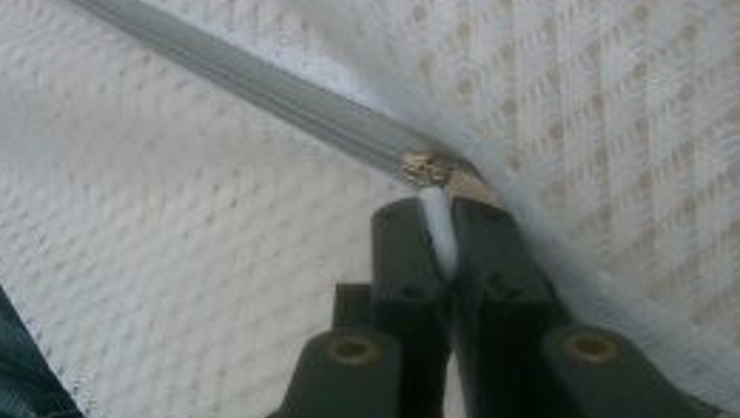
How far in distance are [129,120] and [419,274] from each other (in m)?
0.12

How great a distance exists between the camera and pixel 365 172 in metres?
0.14

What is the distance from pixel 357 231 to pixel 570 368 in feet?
0.25

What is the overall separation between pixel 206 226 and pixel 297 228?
0.03 metres

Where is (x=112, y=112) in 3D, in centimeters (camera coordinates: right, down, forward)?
(-7.1, -2.7, 17.1)

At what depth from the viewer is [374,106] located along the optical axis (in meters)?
0.13

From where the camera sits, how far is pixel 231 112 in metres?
0.16

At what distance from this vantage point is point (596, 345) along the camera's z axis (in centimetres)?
7.0

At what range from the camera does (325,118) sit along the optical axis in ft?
0.45

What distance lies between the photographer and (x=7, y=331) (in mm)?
290

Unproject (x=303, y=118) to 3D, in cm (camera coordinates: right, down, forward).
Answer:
(-1.5, -2.1, 14.0)

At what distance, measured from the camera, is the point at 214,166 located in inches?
6.34

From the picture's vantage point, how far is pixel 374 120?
5.10 inches

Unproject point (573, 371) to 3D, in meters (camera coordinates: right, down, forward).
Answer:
(0.021, 0.017, 0.065)

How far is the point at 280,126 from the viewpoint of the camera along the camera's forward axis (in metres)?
0.15

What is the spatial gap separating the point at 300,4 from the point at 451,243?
0.07m

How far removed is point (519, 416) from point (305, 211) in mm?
82
